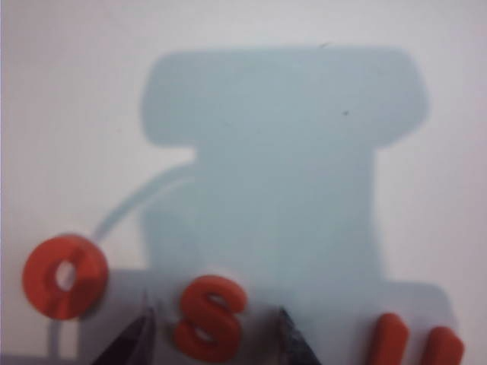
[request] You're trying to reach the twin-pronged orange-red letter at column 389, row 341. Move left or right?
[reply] right
